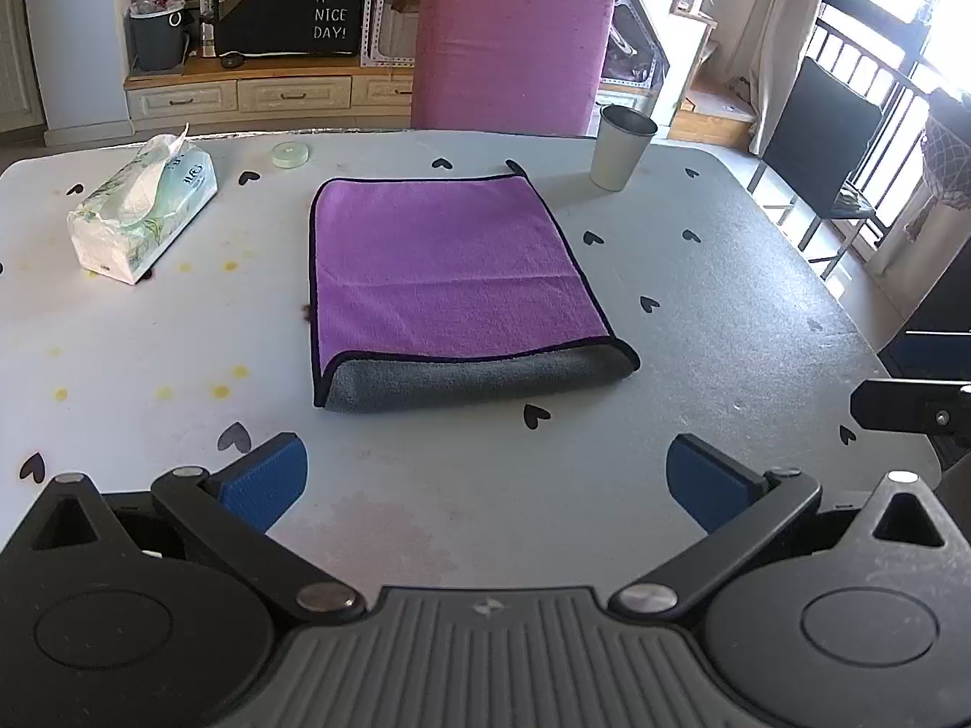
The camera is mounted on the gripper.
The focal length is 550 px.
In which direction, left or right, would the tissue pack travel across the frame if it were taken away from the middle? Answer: left
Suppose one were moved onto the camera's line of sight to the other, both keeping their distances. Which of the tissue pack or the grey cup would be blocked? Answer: the grey cup
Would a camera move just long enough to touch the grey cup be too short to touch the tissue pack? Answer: no
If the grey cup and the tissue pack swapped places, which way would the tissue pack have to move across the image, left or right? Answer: right
